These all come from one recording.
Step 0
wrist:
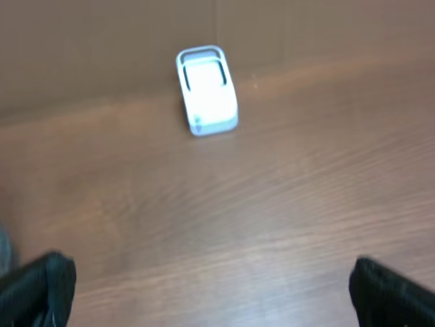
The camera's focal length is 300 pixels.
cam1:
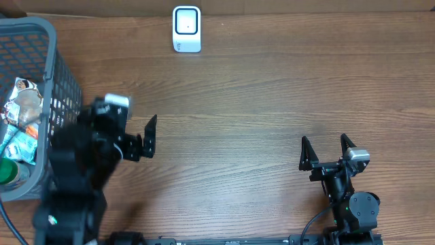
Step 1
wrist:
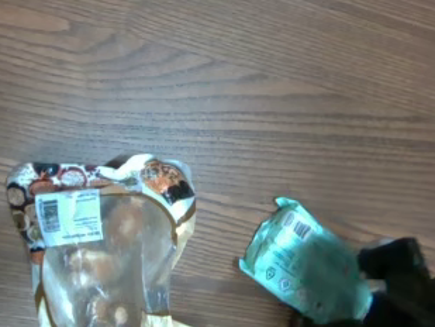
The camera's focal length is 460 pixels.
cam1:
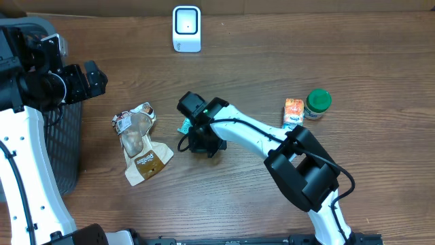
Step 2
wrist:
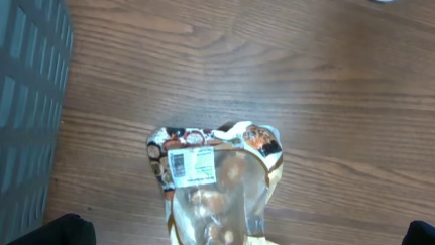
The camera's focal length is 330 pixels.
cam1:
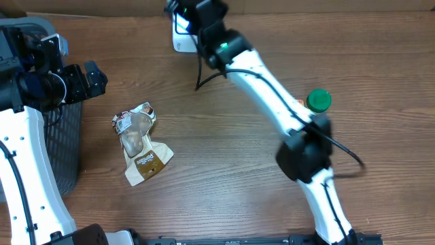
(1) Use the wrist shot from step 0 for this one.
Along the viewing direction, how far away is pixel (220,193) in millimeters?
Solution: 466 mm
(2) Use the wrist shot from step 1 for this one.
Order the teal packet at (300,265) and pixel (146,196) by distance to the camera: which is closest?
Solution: pixel (146,196)
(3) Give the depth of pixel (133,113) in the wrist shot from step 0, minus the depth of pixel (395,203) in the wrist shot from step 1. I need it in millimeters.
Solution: 97 mm
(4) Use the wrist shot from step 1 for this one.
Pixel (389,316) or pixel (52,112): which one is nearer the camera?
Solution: pixel (389,316)
